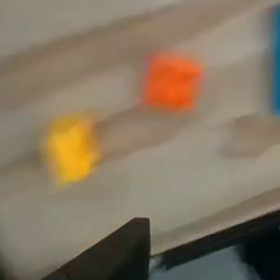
Does the orange cube at [172, 80] have a width larger than 2 inches? Answer in JSON.
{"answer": false}
Could you tell me how far apart the orange cube at [172, 80] and the yellow cube at [69, 148] really are? Use inches. Answer in JSON.
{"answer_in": 3}
What distance is the yellow cube at [69, 148] from the camera at? Use inches. Answer in JSON.
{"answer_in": 10}
